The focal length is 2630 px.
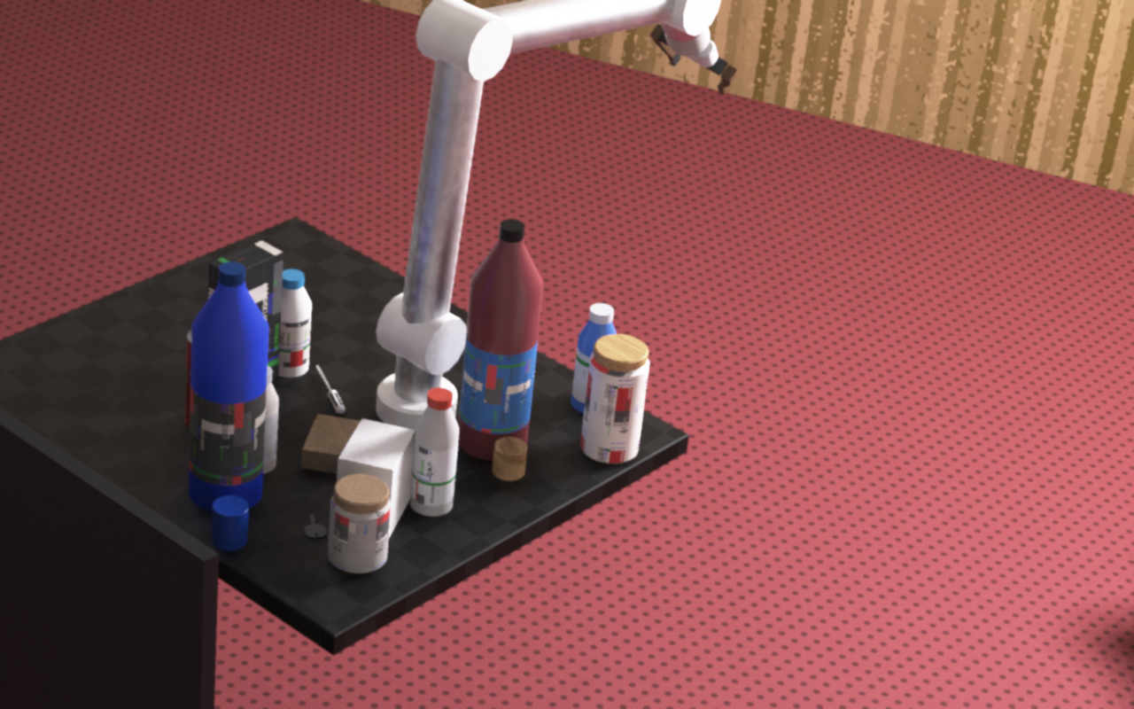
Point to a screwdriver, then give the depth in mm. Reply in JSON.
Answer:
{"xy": [333, 395], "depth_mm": 3340}

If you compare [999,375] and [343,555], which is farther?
[999,375]

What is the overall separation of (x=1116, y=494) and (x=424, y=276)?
6.500 feet

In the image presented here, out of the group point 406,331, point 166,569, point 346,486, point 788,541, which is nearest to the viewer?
point 166,569

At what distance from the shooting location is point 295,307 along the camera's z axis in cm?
334.1

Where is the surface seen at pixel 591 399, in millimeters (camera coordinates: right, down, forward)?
(30, 55, 3251)

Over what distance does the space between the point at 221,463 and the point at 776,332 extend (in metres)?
2.23

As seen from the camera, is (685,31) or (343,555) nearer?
(343,555)

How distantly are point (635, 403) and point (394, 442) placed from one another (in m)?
0.32

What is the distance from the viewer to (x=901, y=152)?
5.87 metres

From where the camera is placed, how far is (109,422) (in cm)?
326.5

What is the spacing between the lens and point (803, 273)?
211.14 inches

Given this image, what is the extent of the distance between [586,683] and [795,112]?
2174 millimetres

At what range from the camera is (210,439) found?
3072 mm

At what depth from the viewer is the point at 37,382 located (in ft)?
10.91

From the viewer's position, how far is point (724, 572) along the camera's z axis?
4458mm

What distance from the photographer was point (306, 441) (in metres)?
3.22

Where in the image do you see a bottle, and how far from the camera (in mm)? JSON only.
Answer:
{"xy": [435, 455], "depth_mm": 3113}

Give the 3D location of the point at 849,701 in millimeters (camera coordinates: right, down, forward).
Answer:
(450, 553, 4195)
